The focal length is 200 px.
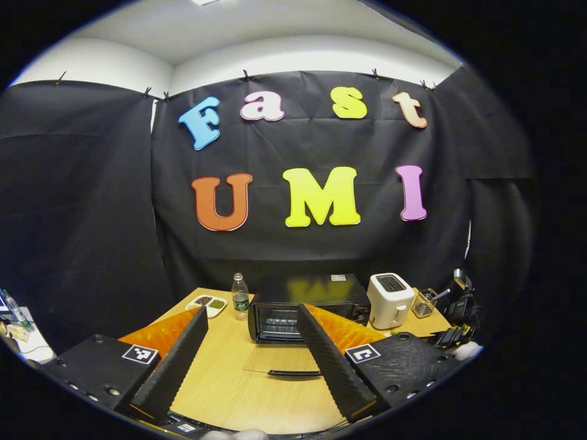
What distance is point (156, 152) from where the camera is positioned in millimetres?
787

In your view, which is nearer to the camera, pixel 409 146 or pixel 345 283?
pixel 345 283

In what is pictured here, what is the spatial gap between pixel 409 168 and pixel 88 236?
4.906 ft

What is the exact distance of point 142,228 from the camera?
73.9 centimetres

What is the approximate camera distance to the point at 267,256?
2.861 feet

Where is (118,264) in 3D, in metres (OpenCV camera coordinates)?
(-0.784, 0.238, 0.603)

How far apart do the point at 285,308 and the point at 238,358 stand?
235 mm

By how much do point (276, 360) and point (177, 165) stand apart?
104.8cm

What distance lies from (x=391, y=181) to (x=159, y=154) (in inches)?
46.21

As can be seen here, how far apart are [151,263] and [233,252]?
44.8 centimetres

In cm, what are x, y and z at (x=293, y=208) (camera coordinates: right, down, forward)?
(0.2, -5.7, 87.3)

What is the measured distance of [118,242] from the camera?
612 mm

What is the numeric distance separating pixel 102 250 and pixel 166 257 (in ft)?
1.232

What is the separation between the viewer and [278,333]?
49.9 centimetres

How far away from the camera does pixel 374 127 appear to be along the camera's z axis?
32.47 inches

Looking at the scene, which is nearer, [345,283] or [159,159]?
[345,283]

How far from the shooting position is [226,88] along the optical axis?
0.806m

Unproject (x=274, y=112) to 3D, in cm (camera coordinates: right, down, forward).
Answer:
(-6.8, -61.2, 83.7)

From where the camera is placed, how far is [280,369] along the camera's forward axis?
378 millimetres

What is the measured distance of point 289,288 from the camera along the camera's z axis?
0.542 meters
